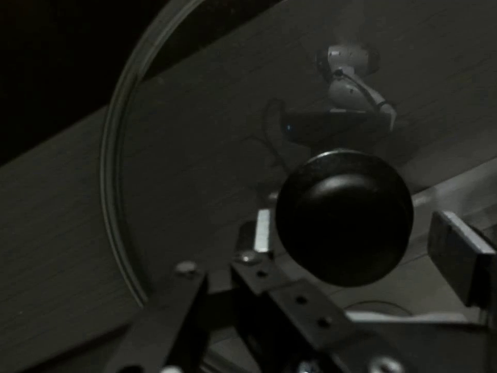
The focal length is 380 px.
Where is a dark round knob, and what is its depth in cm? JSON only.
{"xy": [344, 202], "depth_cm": 14.6}
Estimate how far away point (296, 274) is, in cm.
22.2
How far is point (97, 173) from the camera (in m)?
0.223
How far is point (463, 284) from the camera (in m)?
0.138
